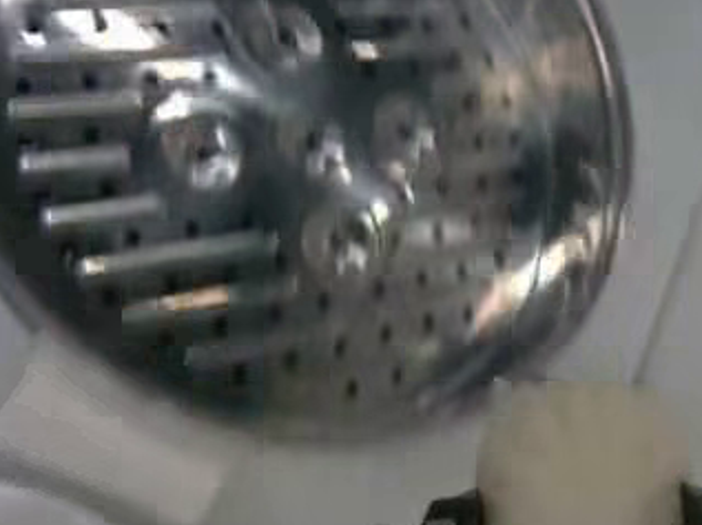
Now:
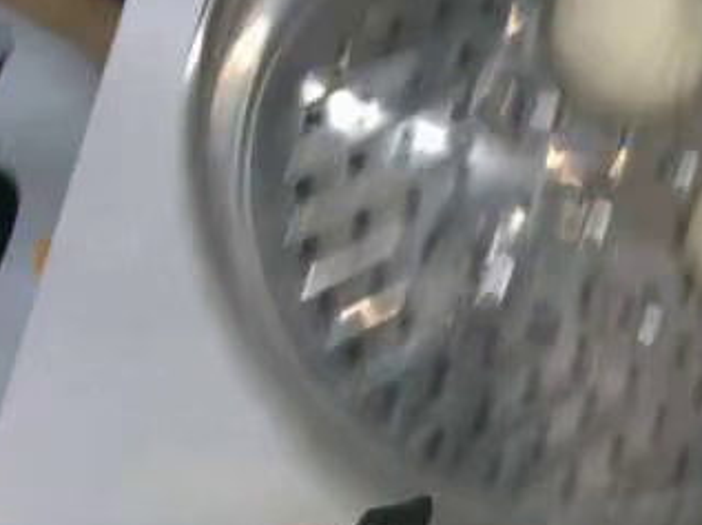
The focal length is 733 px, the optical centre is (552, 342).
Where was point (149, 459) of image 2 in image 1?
out of view
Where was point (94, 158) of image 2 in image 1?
out of view
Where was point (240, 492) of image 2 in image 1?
out of view
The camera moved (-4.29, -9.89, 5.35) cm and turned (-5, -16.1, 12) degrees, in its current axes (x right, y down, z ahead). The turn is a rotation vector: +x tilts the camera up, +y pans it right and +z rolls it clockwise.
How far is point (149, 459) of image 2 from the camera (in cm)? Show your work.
Same point in image 1: out of view, so can't triangulate
Estimated depth: about 40.6 cm
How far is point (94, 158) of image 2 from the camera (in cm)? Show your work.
Same point in image 1: out of view, so can't triangulate
Estimated depth: about 41.7 cm
